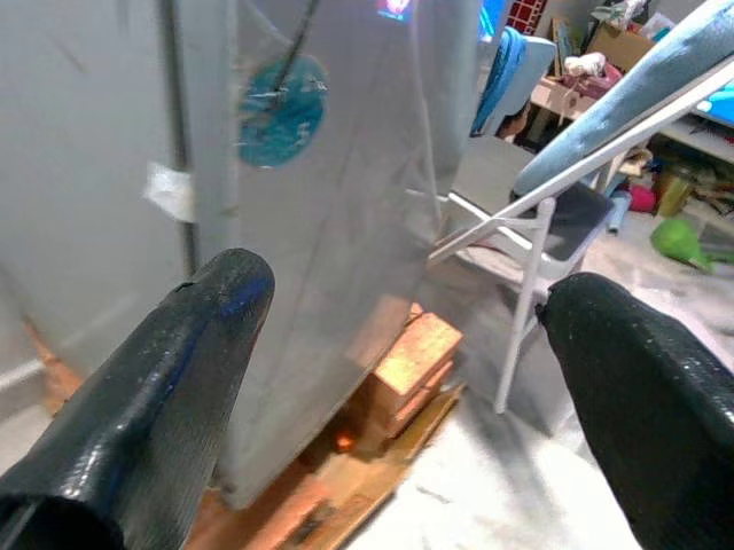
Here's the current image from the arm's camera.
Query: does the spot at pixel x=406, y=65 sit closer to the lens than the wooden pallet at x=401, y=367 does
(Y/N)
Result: Y
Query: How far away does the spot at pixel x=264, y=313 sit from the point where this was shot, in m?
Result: 0.102 metres
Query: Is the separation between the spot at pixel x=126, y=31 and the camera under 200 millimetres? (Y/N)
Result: N
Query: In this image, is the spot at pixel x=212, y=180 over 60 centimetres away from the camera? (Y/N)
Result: N
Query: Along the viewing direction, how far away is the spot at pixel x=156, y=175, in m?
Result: 0.288 metres
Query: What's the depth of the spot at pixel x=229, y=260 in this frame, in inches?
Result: 3.7 inches
